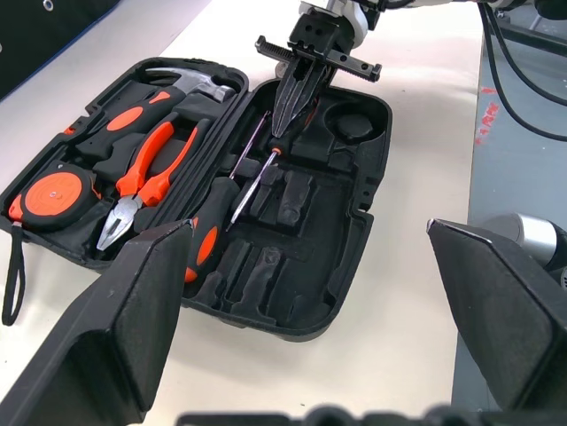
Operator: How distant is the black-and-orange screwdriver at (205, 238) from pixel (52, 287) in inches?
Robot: 5.0
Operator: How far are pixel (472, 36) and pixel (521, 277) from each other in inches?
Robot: 19.2
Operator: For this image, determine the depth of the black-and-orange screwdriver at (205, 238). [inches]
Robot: 10.0
